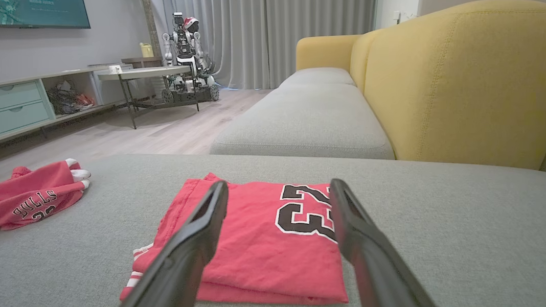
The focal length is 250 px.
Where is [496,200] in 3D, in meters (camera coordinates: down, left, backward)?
(0.069, -0.326, -0.355)

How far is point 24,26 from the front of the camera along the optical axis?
203.4cm

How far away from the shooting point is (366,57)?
1.608 m

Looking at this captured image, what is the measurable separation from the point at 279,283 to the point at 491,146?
622mm

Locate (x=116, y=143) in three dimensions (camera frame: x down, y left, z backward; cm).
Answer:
(-7.2, 117.5, -189.4)

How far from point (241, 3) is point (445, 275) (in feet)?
13.704

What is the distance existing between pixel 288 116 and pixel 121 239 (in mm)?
676

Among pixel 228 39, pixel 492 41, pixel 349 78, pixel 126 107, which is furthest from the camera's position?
pixel 228 39

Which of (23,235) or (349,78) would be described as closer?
(23,235)

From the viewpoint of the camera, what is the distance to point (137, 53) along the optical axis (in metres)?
3.333

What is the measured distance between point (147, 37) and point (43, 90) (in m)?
1.913

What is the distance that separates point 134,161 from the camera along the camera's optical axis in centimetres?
58.4

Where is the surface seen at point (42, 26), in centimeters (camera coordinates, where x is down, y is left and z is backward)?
(-111.2, 201.9, -217.6)

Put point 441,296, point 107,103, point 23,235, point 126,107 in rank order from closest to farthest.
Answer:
point 441,296 → point 23,235 → point 107,103 → point 126,107

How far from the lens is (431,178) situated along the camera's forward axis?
42.2 centimetres

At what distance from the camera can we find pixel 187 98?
309.1 centimetres

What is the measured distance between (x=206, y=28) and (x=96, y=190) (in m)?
4.072

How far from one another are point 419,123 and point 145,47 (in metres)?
3.321

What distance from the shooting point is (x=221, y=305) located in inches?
9.14

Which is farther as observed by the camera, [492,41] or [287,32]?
[287,32]

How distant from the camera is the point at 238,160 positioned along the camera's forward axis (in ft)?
1.762

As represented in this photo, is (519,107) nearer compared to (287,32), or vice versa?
(519,107)

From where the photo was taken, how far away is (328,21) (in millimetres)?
3554
